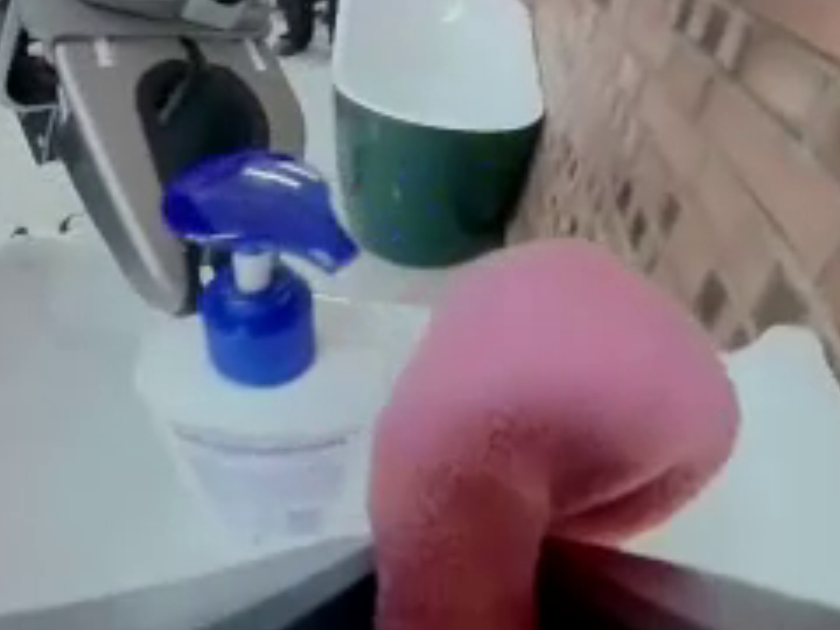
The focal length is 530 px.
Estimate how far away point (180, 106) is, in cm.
18.6
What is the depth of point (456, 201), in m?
1.375
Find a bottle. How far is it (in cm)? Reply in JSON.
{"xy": [264, 407], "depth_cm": 13.4}
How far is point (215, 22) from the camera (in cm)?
18.5
